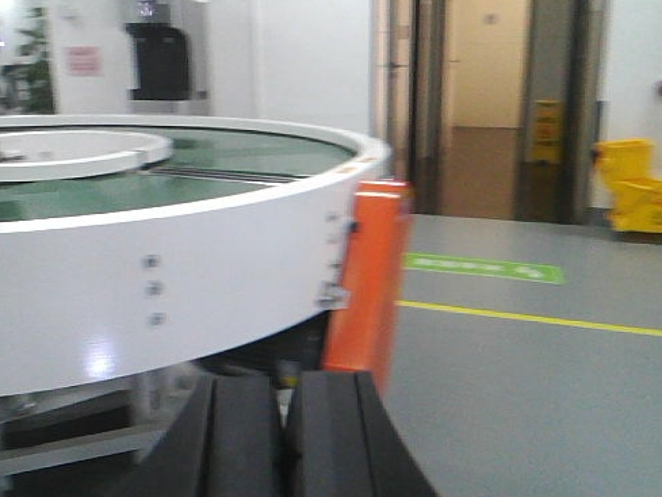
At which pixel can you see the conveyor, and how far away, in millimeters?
(110, 294), 883 millimeters

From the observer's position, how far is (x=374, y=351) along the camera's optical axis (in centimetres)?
116.0

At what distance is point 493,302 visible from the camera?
2.979m

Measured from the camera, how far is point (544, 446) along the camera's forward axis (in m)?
1.873

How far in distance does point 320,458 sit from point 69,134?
6.281 feet

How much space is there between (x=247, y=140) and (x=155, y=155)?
538mm

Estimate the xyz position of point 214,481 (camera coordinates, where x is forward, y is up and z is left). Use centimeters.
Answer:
(9.1, -3.2, 1.6)

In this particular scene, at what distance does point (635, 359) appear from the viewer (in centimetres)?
242.2

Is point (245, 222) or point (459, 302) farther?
point (459, 302)

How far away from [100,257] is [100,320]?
0.086 metres

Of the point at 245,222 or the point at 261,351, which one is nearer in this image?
the point at 245,222

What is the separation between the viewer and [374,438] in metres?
0.100

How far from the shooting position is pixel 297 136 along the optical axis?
82.53 inches

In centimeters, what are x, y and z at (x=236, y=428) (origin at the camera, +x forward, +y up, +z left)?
(10.2, -2.8, 1.5)

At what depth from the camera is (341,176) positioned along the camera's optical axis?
1.189 m

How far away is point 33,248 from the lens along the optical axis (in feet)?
2.712

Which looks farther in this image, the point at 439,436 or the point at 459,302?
the point at 459,302
